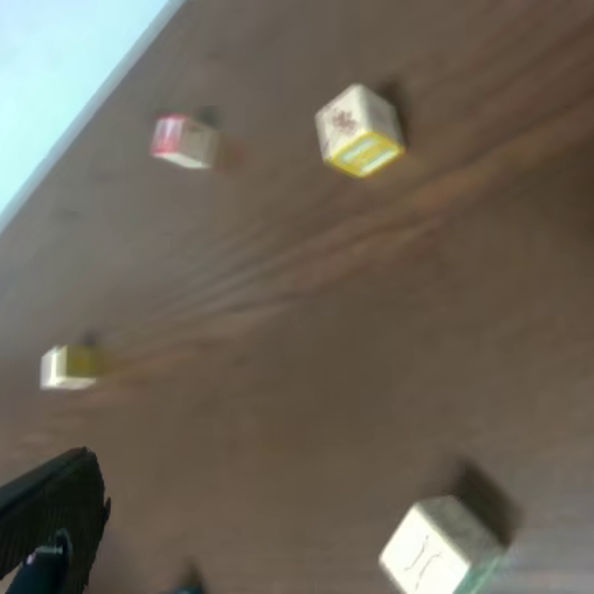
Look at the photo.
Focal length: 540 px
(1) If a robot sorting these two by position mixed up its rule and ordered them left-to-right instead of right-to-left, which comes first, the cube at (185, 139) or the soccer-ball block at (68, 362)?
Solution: the soccer-ball block
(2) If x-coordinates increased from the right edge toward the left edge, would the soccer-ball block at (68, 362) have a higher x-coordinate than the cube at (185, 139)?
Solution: yes
